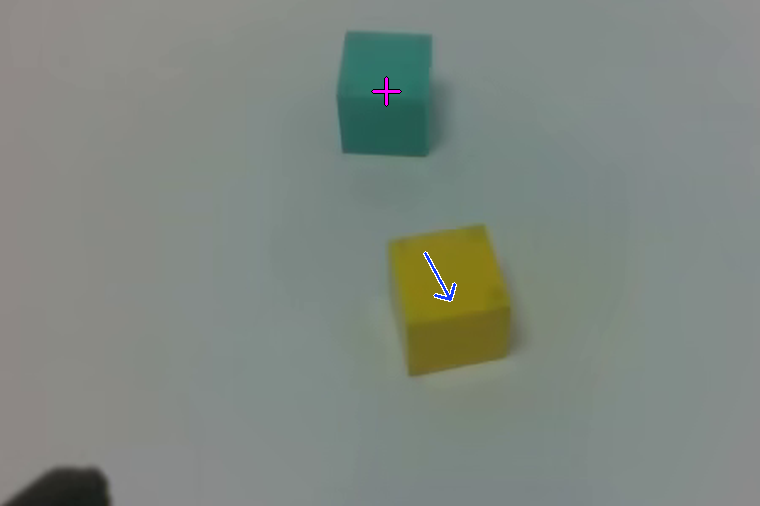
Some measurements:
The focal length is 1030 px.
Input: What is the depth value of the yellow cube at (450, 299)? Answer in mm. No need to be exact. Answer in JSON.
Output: {"value_mm": 396}
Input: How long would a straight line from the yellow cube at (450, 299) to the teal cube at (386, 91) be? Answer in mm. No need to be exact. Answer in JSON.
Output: {"value_mm": 122}
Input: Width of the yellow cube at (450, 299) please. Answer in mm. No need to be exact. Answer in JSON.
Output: {"value_mm": 44}
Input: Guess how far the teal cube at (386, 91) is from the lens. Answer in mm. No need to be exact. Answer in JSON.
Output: {"value_mm": 471}
